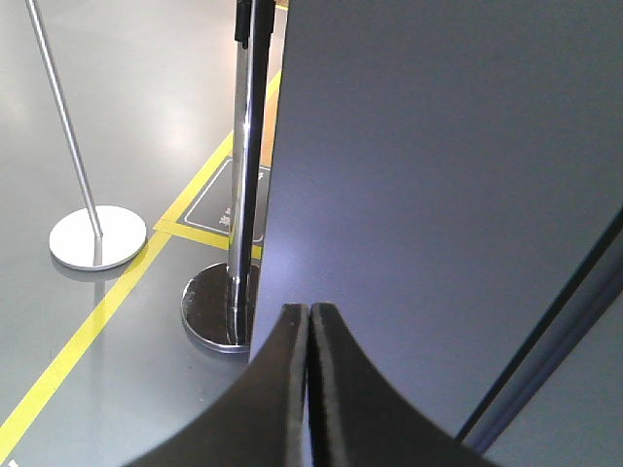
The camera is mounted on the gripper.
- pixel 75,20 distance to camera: 2.84 meters
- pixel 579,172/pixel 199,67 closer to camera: pixel 579,172
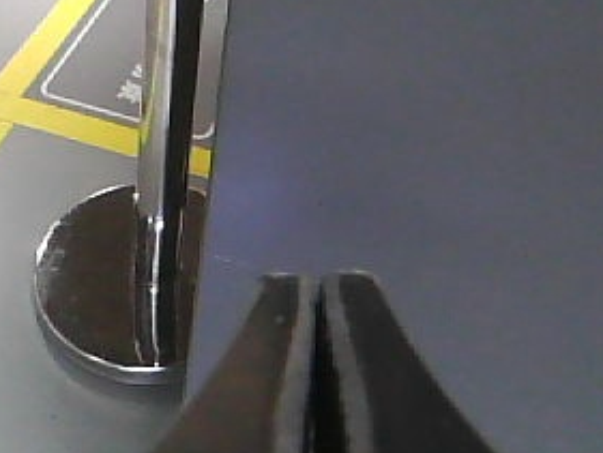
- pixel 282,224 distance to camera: 0.67 meters
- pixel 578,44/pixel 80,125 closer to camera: pixel 578,44
